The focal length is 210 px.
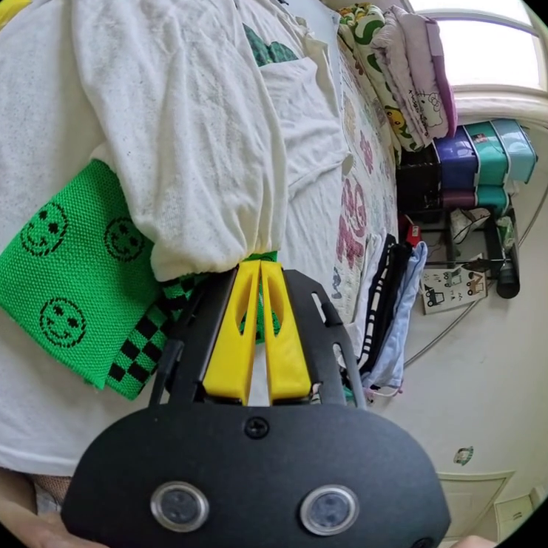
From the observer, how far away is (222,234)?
14.0 cm

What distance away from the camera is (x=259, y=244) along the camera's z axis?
0.190 metres

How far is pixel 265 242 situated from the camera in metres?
0.192

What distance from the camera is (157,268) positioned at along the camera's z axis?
11.7 cm

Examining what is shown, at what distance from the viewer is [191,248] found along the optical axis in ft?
0.391

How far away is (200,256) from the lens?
0.124 meters
